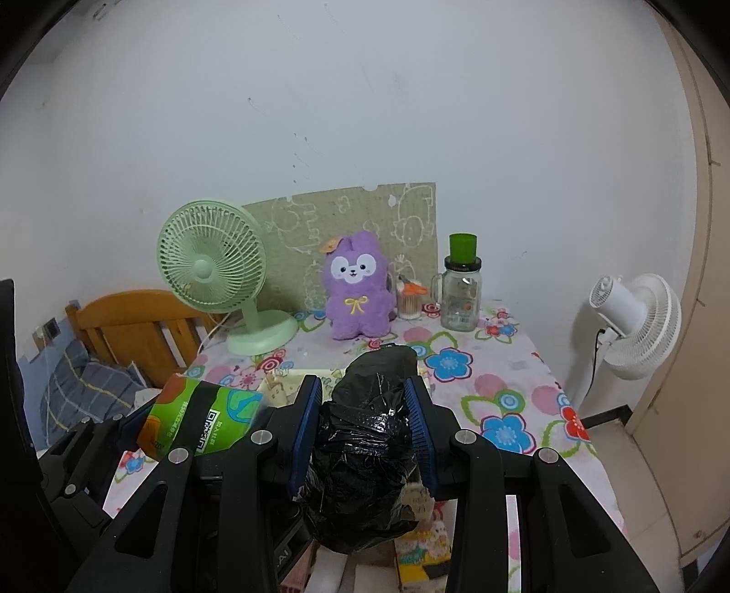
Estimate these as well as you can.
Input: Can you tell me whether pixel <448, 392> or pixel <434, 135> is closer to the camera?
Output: pixel <448, 392>
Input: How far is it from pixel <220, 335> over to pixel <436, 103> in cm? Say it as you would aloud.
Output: seventy-four centimetres
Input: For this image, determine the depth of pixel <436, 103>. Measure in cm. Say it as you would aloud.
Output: forty-six centimetres
